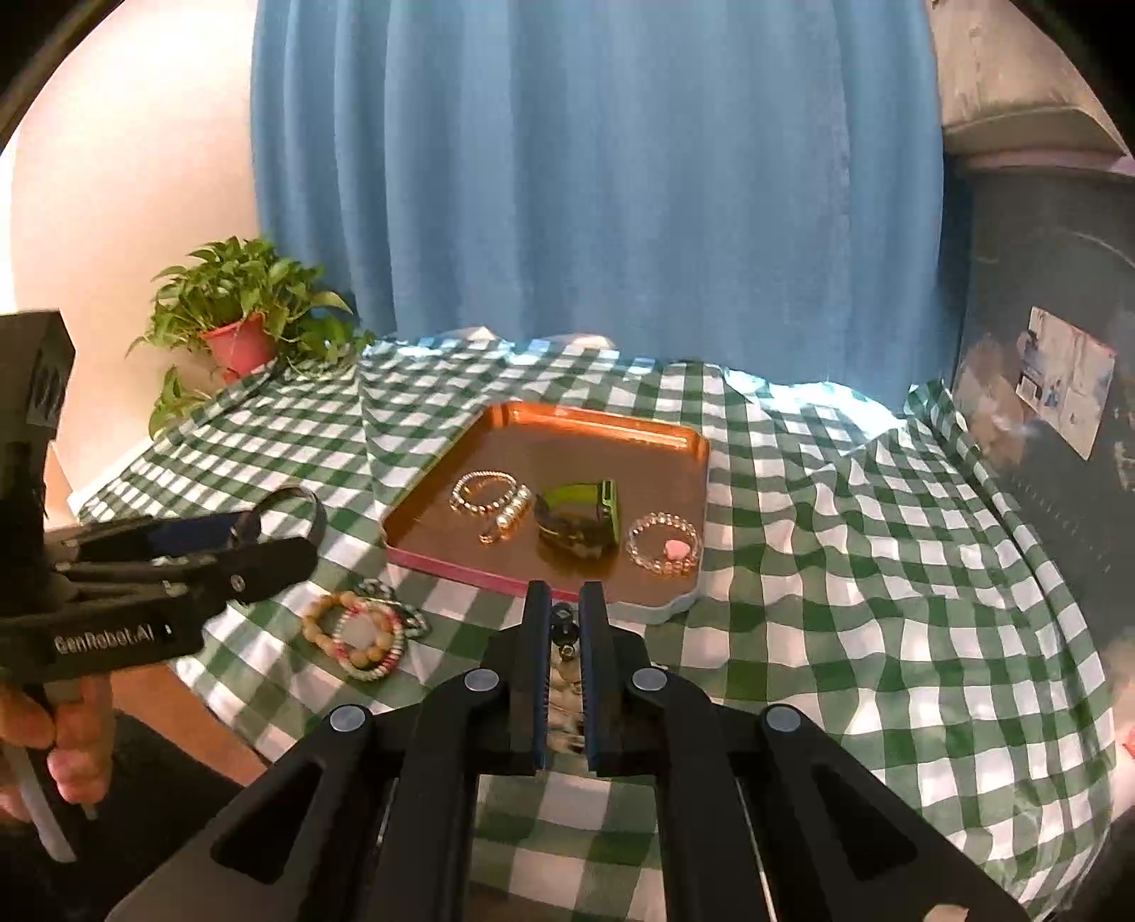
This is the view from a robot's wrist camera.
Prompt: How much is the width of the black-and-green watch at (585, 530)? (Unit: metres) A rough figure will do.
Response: roughly 0.06m

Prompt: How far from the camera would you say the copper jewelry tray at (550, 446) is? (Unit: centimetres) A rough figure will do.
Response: I'd estimate 46cm.

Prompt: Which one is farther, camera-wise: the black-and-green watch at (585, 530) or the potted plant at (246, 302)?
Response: I'd go with the potted plant.

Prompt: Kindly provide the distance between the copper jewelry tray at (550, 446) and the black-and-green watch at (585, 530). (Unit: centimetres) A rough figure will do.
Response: approx 16cm

